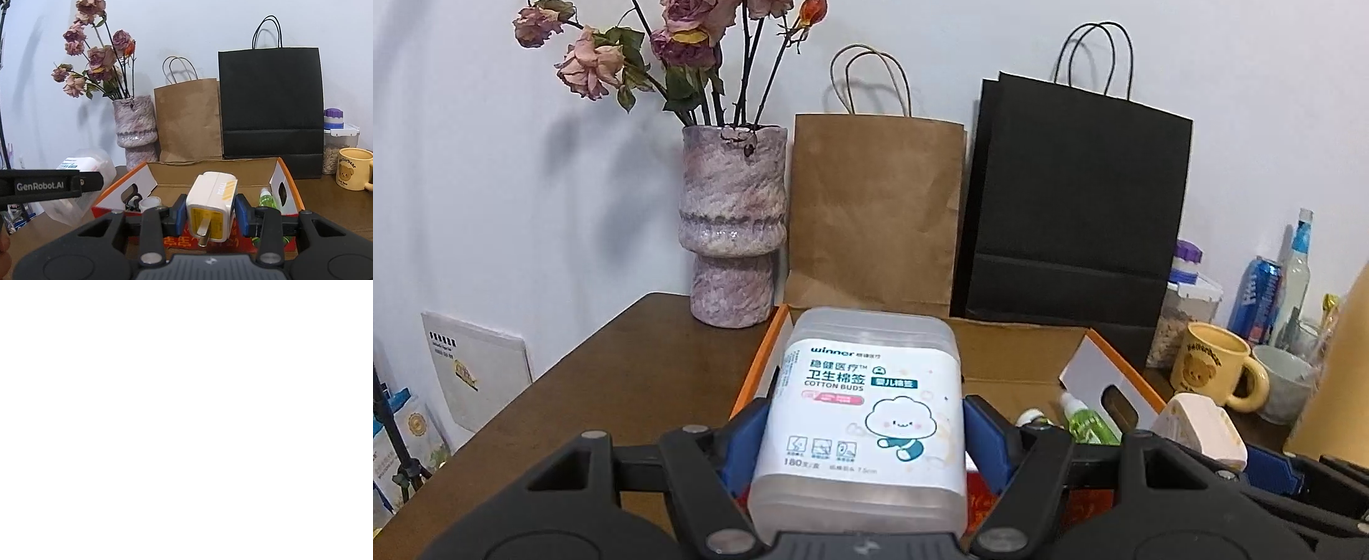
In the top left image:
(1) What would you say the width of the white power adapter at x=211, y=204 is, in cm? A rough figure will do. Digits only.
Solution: 3
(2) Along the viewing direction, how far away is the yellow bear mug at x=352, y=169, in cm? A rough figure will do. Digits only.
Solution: 38
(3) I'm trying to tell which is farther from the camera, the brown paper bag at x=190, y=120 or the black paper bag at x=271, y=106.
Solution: brown paper bag
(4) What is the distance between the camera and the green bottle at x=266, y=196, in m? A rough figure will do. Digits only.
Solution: 0.37
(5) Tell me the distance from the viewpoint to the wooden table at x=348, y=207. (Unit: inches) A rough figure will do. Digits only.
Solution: 13
